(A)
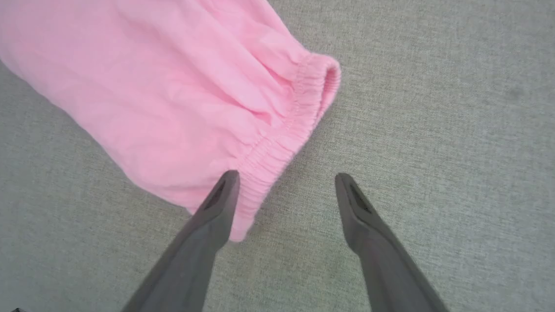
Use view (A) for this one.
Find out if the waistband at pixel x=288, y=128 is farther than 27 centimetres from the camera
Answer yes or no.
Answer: no
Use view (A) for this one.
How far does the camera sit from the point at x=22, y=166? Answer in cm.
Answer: 17.2 centimetres
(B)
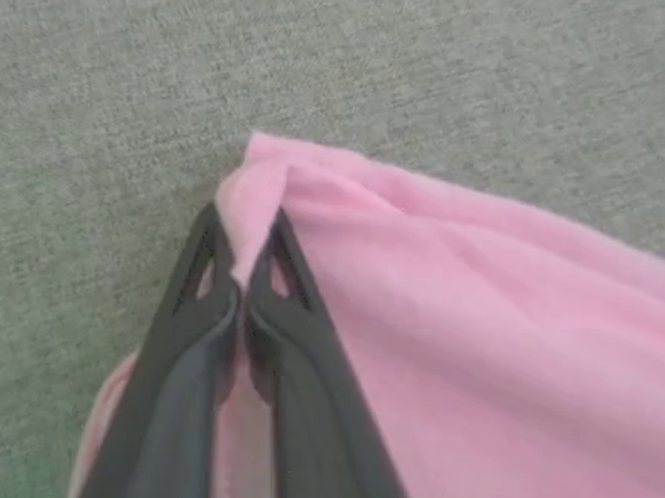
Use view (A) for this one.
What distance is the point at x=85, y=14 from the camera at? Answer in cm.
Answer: 17.6 centimetres
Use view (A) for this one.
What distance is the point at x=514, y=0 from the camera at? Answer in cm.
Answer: 15.1 centimetres
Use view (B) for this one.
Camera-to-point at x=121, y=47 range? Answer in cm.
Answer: 9.9 centimetres
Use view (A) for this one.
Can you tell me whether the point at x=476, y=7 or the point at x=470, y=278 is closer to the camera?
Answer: the point at x=470, y=278
